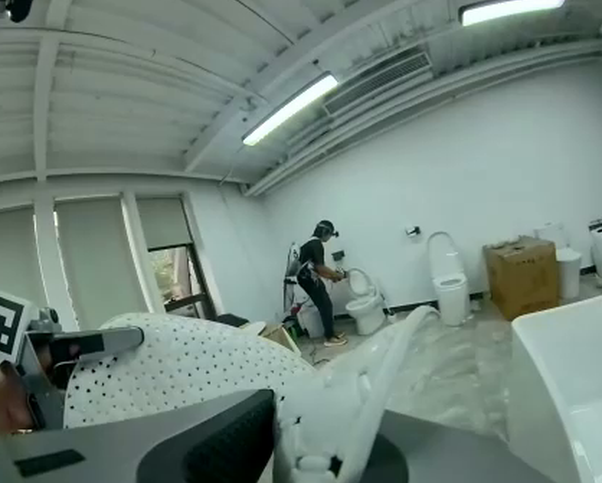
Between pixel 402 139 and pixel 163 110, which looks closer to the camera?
pixel 163 110

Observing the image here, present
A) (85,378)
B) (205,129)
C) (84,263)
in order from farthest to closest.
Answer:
(205,129)
(84,263)
(85,378)

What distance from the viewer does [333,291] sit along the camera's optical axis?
351.9 cm

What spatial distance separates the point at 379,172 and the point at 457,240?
54.35 inches

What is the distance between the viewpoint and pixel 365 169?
316.5cm

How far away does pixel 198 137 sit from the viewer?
8.098ft

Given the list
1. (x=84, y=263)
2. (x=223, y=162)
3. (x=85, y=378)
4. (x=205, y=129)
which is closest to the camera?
(x=85, y=378)

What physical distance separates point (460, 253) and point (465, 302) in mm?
866

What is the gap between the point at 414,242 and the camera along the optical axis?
9.493 feet

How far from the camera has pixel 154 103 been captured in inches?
67.32

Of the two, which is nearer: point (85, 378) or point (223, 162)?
point (85, 378)

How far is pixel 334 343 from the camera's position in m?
2.58

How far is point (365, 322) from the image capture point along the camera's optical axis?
261.7cm

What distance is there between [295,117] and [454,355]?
3201mm

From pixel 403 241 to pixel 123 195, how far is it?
146.17 inches

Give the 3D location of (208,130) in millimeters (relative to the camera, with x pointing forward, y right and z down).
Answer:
(2354, -1048, -1341)

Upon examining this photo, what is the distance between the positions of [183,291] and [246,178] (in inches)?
86.09

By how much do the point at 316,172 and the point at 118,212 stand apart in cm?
289.4

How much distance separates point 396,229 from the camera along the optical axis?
300.4 cm

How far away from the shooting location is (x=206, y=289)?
2.85 m

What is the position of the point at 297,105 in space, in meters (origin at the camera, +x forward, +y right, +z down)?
(2.116, -0.011, -1.386)

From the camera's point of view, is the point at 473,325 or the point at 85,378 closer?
the point at 85,378

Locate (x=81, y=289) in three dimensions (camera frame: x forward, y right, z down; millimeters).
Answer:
(1566, -2264, 399)
